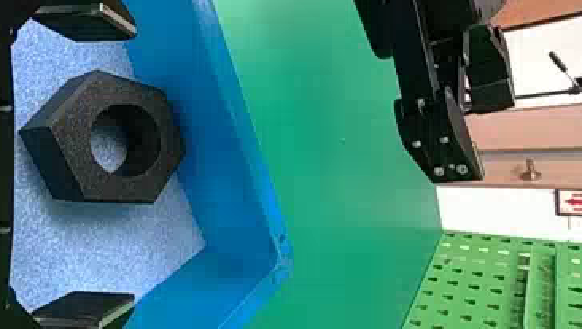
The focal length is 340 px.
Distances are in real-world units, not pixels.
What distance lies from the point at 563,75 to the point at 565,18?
329 mm

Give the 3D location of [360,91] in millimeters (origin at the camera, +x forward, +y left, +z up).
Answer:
(662, -134, 142)

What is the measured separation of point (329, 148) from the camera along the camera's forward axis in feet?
1.855

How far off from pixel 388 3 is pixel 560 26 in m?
2.484

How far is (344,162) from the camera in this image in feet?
1.968

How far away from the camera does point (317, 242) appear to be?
20.79 inches

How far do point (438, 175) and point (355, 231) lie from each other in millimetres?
454

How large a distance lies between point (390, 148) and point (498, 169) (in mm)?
1013

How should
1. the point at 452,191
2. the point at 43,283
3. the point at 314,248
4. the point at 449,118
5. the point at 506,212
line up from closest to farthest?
the point at 449,118
the point at 43,283
the point at 314,248
the point at 506,212
the point at 452,191

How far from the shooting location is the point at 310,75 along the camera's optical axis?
21.06 inches

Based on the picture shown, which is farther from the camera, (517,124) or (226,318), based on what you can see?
(517,124)

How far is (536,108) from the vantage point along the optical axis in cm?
191.3

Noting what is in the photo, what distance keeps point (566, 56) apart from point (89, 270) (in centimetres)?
254.1

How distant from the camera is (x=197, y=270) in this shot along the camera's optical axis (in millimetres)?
317

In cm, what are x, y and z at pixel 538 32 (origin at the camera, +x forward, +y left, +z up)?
(202.8, -150.9, 80.6)

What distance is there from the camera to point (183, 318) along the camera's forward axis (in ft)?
0.859

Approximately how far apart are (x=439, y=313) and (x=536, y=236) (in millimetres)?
540

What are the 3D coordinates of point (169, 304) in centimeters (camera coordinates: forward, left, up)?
(28.1, 9.9, -11.4)

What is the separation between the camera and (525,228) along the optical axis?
44.02 inches

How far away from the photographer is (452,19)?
0.508 ft

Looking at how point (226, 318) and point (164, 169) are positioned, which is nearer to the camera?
point (226, 318)

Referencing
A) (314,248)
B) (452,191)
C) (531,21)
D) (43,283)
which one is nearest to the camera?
(43,283)

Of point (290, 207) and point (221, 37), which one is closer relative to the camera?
point (221, 37)
